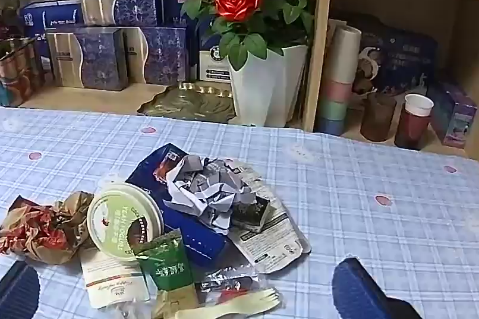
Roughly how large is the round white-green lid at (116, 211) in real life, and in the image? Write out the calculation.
Real size ≈ 6.8 cm
Opposite edges: (101, 191), (139, 243)
Size in the image = √((139 − 101)² + (243 − 191)²) = 64 px
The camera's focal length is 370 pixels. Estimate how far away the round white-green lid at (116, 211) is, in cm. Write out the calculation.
Distance from the camera = focal length × real size / size in the image = 370 × 6.8 / 64 = 39.3 cm
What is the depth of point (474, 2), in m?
0.606
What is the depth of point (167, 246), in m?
0.375
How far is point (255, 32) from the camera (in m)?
0.615
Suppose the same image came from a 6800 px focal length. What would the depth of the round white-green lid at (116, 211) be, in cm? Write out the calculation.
Distance from the camera = focal length × real size / size in the image = 6800 × 6.8 / 64 = 722.5 cm
